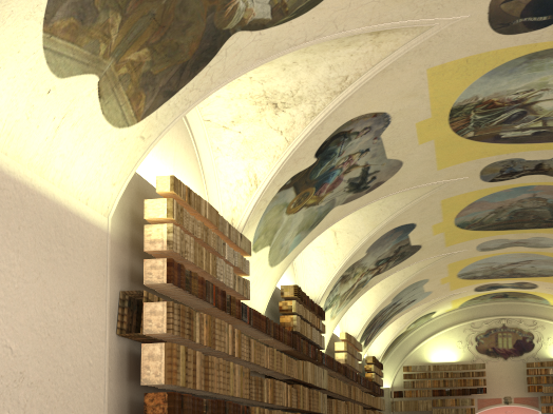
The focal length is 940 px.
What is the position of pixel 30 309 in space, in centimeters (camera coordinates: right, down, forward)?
(-215, 90, 836)

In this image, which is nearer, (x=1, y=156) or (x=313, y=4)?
(x=1, y=156)

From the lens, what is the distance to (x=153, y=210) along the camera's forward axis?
10817mm

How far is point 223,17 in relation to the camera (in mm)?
10144

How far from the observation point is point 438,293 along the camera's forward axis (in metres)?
33.7

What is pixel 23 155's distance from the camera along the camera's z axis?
8.44 m

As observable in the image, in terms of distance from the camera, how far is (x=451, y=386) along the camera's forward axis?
3744 cm

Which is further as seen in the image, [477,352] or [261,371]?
[477,352]

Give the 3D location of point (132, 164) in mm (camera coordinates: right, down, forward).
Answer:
(-1571, -453, 10530)

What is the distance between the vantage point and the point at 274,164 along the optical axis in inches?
568

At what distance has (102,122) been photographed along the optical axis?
957 centimetres

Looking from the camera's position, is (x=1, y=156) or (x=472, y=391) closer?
(x=1, y=156)

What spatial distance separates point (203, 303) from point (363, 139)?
498cm

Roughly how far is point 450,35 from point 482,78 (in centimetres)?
199

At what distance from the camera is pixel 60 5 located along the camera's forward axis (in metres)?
8.08

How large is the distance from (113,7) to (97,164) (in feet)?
5.86

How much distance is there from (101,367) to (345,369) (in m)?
16.0

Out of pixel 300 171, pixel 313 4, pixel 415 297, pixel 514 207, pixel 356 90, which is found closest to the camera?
pixel 313 4

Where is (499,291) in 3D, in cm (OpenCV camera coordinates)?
(878, 330, 3615)

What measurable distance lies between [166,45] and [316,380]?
1169 centimetres

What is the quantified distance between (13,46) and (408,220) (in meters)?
15.3

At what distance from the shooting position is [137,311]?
36.9ft

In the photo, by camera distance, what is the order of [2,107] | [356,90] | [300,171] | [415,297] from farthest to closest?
[415,297]
[300,171]
[356,90]
[2,107]
